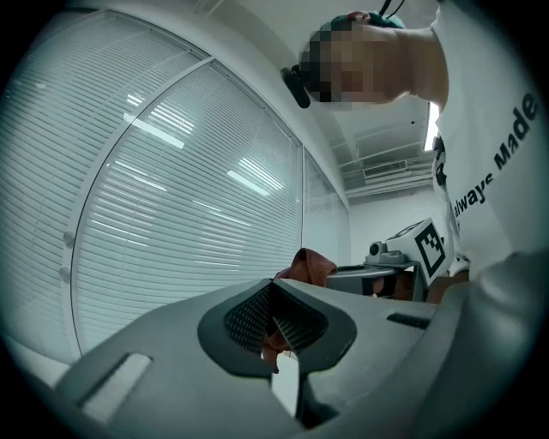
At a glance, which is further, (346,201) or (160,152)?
(346,201)

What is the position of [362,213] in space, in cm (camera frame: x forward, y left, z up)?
(163.7, -125.5, 6.9)

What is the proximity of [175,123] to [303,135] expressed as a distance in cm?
76.0

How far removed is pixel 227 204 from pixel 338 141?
153.6 cm

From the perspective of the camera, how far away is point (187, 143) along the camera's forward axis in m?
0.274

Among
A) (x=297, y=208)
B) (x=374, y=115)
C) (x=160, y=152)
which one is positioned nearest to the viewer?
(x=160, y=152)

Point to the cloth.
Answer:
(272, 341)

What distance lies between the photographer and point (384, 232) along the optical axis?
4.577 feet

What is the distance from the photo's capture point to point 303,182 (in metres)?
0.695

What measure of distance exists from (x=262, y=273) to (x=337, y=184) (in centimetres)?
126.4

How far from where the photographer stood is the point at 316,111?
1.011 metres

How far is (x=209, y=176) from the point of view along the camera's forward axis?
0.325 metres

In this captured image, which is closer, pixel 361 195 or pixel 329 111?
pixel 329 111

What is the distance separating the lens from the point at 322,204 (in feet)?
2.906

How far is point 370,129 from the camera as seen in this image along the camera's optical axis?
101.4 centimetres

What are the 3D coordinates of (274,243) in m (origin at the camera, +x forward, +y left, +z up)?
(0.492, -0.003, -0.094)

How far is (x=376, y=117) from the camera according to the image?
2.856ft

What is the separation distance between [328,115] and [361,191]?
3.505ft
